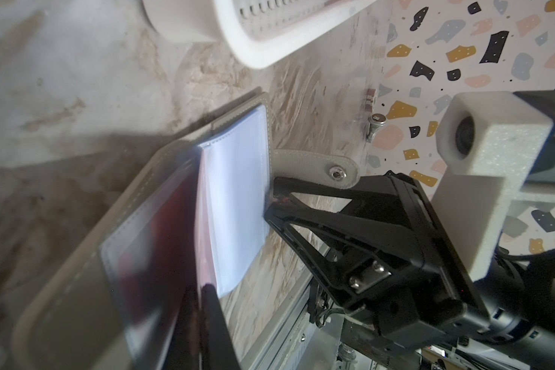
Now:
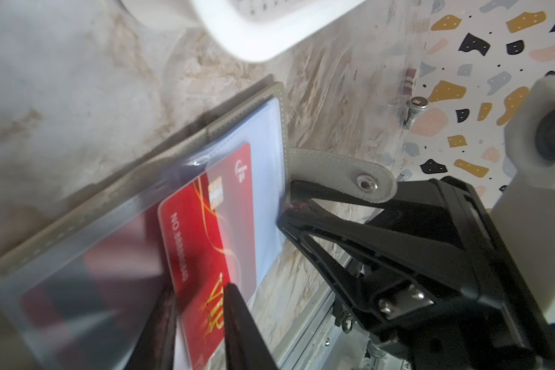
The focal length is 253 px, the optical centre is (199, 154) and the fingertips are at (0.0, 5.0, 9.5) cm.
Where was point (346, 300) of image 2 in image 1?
[323, 280]
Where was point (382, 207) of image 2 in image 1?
[349, 197]
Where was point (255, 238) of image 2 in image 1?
[243, 230]
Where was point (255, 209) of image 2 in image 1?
[245, 202]
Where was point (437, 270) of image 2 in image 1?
[392, 246]
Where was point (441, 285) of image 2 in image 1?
[396, 258]
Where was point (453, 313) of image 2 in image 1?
[406, 280]
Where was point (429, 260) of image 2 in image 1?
[386, 239]
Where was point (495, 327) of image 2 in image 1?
[436, 288]
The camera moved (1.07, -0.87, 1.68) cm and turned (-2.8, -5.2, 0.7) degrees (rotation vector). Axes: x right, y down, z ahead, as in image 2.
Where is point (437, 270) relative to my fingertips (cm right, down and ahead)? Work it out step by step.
Match in image 1: (392, 246)
Lens distortion: small
With the camera's turn undone = (392, 246) rotated by (2.8, 5.2, -0.7) degrees = (428, 236)
Disparity in y = 236 - 270 = -34 px
Pixels from centre = 236 - 154 = 82 px
Depth = (focal length * move down - pixels from centre * move ahead) / disparity = (253 * (-0.87) - 82 * 1.68) / (-34) = (-220.11 - 137.76) / (-34) = -357.87 / (-34) = 10.5 cm
Right of the camera: about 9.9 cm
Down from the camera: about 4.5 cm
Offset = (right, down, depth) - fingertips = (9.9, 4.5, 10.5) - (0.0, 5.0, 9.5) = (9.9, -0.5, 1.0) cm
Would closing now pinch that exact spot? no
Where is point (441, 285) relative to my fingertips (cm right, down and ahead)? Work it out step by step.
Match in image 1: (396, 258)
Lens distortion: small
With the camera's turn undone = (396, 258) rotated by (2.8, 5.2, -0.7) degrees = (433, 249)
Disparity in y = 249 - 285 = -36 px
Pixels from centre = 249 - 154 = 95 px
Depth = (focal length * move down - pixels from centre * move ahead) / disparity = (253 * (-0.87) - 95 * 1.68) / (-36) = (-220.11 - 159.6) / (-36) = -379.71 / (-36) = 10.5 cm
Right of the camera: about 10.1 cm
Down from the camera: about 5.1 cm
Offset = (right, down, depth) - fingertips = (10.1, 5.1, 10.5) - (0.0, 5.0, 9.5) = (10.1, 0.1, 1.0) cm
Would closing now pinch that exact spot? no
